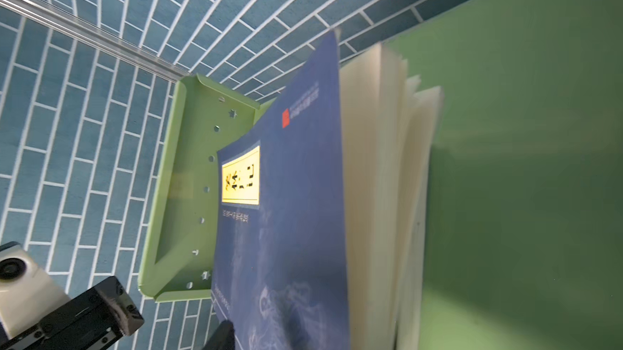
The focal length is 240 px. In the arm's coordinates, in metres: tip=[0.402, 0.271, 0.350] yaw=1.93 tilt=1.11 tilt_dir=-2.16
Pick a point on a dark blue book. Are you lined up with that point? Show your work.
Dark blue book: pixel (302, 347)
Going straight down, the gripper lands at: (287, 332)
Error right in the image ≈ 0.013 m
Error up in the image ≈ -0.003 m
Image right, in the arm's axes = (cos(yaw), sin(yaw)) = (cos(1.93), sin(1.93)) = (-0.352, 0.936)
Image up, in the arm's axes = (-sin(yaw), cos(yaw)) = (-0.936, -0.352)
Move = error right · image right + error up · image up = 0.013 · (-0.352, 0.936) + (-0.003) · (-0.936, -0.352) = (-0.002, 0.013) m
New position = tip + move = (0.402, 0.271) + (-0.002, 0.013) = (0.400, 0.284) m
Distance to move = √((-0.002)² + 0.013²) = 0.013 m
Lined up (within 0.02 m)? 0.013 < 0.02, so yes
